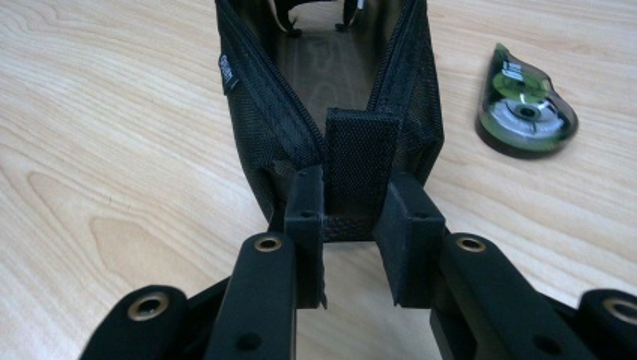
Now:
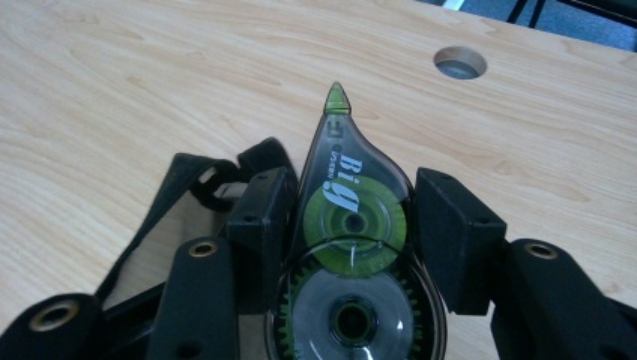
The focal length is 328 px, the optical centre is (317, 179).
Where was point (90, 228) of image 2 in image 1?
[160, 85]
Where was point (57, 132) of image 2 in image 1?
[127, 24]
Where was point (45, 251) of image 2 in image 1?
[115, 100]
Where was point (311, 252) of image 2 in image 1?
moved
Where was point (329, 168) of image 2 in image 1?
moved
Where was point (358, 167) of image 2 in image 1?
moved
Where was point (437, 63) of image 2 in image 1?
out of view
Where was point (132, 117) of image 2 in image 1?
[199, 14]
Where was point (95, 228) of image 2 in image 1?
[164, 85]
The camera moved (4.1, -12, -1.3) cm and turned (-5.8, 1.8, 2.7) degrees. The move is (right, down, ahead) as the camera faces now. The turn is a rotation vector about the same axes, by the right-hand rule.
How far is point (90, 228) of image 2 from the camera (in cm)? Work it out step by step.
Same point in image 1: (160, 85)
Lens distortion: small
Without the rotation = (160, 85) rotated by (5.8, -1.8, -2.7) degrees = (136, 54)
Disparity in y = 54 - 228 = -174 px
Pixels from centre = 54 - 179 = -125 px
Depth = (focal length * move down - pixels from centre * move ahead) / disparity = (328 * (-12) - (-125) * (-1.3)) / (-174) = (-3936 - 162.5) / (-174) = -4098.5 / (-174) = 23.6 cm
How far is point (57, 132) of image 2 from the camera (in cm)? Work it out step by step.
Same point in image 1: (127, 24)
Lens distortion: small
Without the rotation = (127, 24) rotated by (5.8, -1.8, -2.7) degrees = (93, -12)
Disparity in y = -12 - 132 = -144 px
Pixels from centre = -12 - 179 = -191 px
Depth = (focal length * move down - pixels from centre * move ahead) / disparity = (328 * (-12) - (-191) * (-1.3)) / (-144) = (-3936 - 248.3) / (-144) = -4184.3 / (-144) = 29.1 cm
